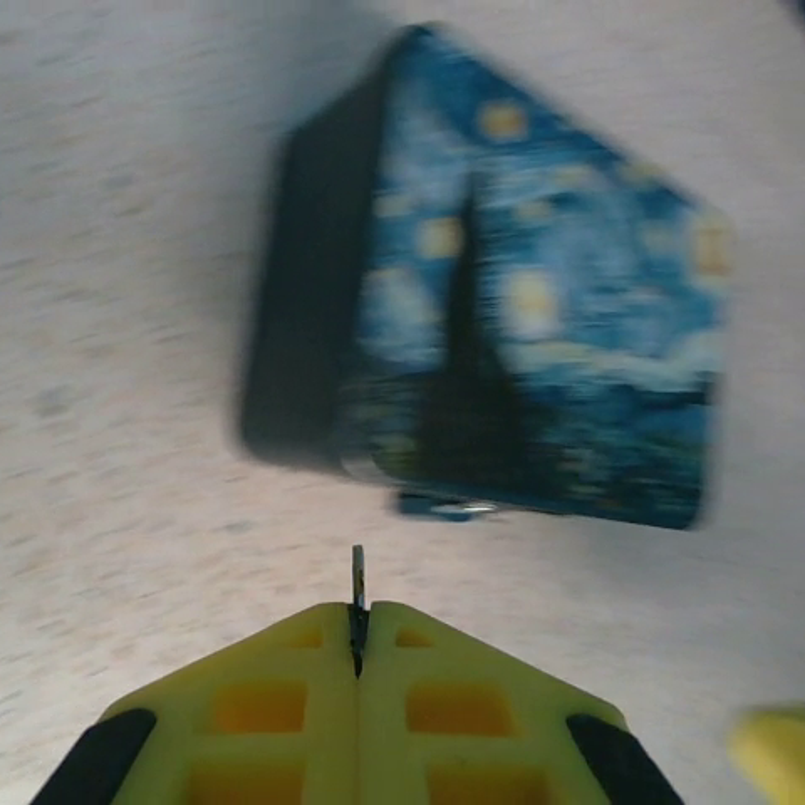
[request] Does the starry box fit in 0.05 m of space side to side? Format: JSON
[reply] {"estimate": false}
